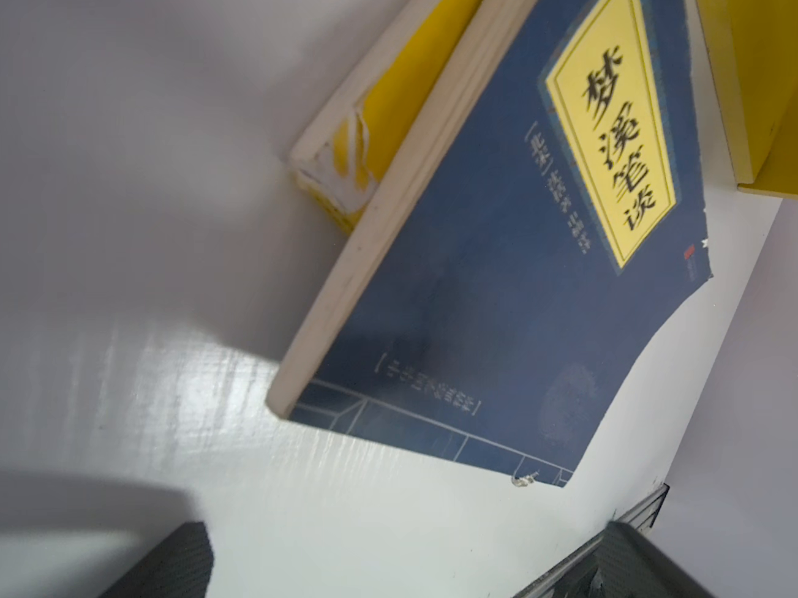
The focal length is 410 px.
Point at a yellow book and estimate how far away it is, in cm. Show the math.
Location: (345, 151)
Edge pixels: (362, 60), (427, 97)
Size in pixels = √((427 − 362)² + (97 − 60)²) = 75 px
Actual size ≈ 1.5 cm
Depth = focal length × actual size / size in pixels = 410 × 1.5 / 75 = 8.2 cm
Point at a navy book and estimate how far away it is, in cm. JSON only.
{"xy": [544, 258], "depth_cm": 11.8}
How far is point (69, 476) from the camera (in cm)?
7.6
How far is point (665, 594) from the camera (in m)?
0.073
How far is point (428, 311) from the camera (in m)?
0.097
